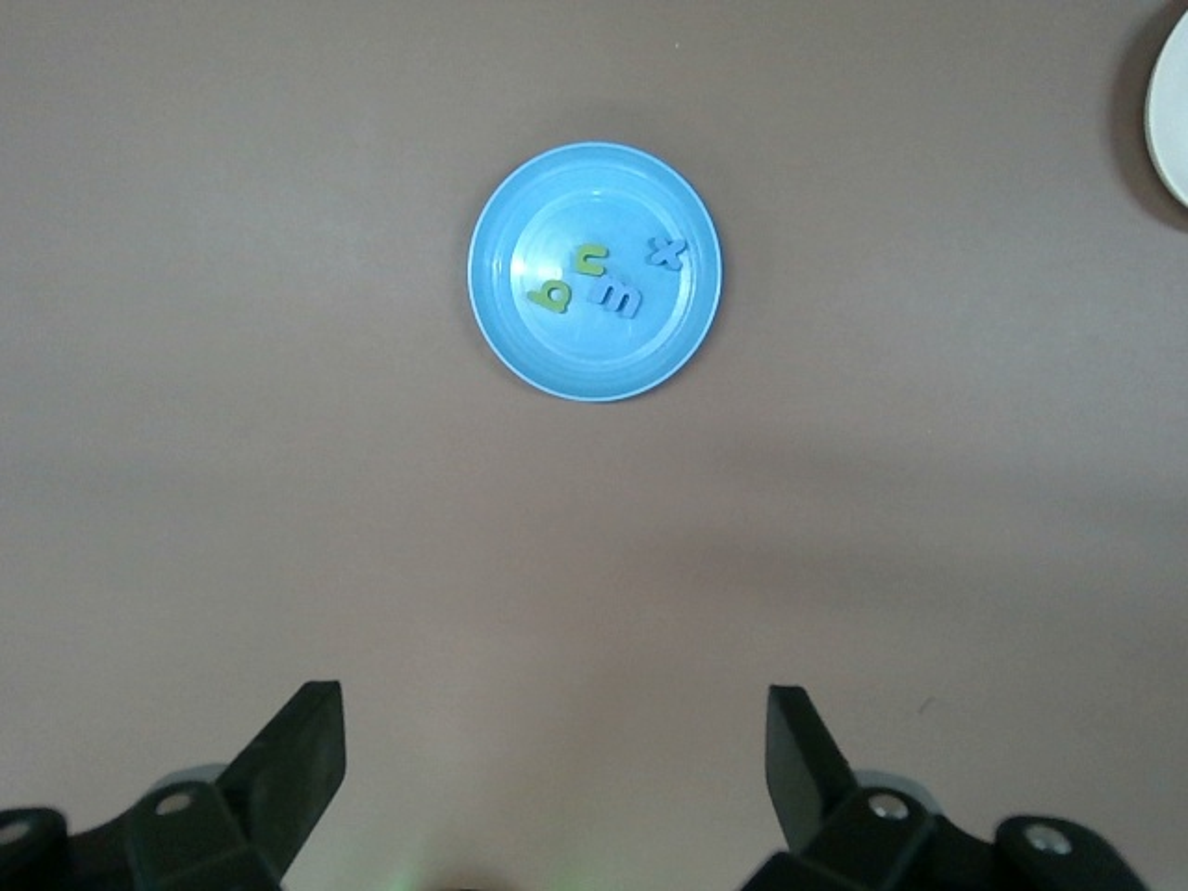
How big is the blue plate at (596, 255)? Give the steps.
Physical size ≈ 19.8 cm
Opposite edges: (594, 143), (594, 400)
Size in the image = 400 − 143 = 257 px
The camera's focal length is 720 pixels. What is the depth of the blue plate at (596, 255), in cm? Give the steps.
Distance from the camera = focal length × physical size / size in the image = 720 × 19.8 / 257 = 55.5 cm
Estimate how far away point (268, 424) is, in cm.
61.1
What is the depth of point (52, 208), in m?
0.584
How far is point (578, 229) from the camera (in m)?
0.577
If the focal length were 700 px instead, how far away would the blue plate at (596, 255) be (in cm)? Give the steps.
Distance from the camera = focal length × physical size / size in the image = 700 × 19.8 / 257 = 53.9 cm
